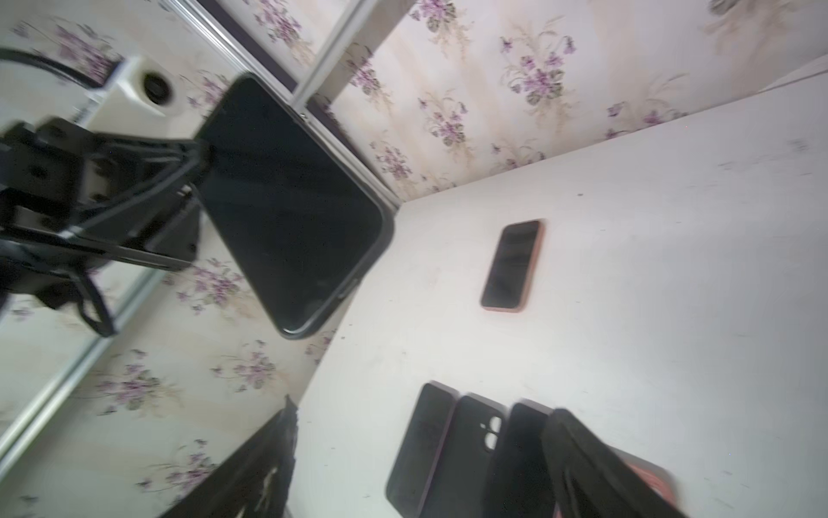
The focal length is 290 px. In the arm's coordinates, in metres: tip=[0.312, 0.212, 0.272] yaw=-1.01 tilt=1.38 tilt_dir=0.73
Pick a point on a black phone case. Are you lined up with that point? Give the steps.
Black phone case: pixel (458, 482)
Spot straight below the gripper: below the image
Error right in the image ≈ -0.167 m
Error up in the image ≈ 0.050 m
Image right, in the arm's axes = (cos(yaw), sin(yaw)) = (cos(-1.01), sin(-1.01)) = (0.532, -0.847)
Image up, in the arm's axes = (-sin(yaw), cos(yaw)) = (0.847, 0.532)
Move = error right · image right + error up · image up = -0.167 · (0.532, -0.847) + 0.050 · (0.847, 0.532) = (-0.046, 0.168) m
Target = tip + move = (0.312, 0.212) + (-0.046, 0.168) = (0.266, 0.380) m
Length of the move = √((-0.046)² + 0.168²) = 0.174 m
Lined up (within 0.02 m)? 0.174 ≥ 0.02, so no
